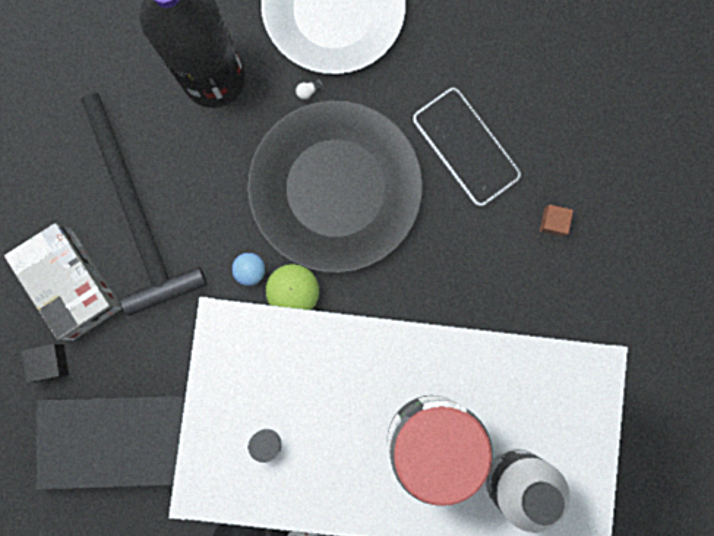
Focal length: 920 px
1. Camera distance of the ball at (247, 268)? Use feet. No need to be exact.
4
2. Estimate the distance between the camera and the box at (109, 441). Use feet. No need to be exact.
4
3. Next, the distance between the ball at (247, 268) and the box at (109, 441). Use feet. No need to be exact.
1
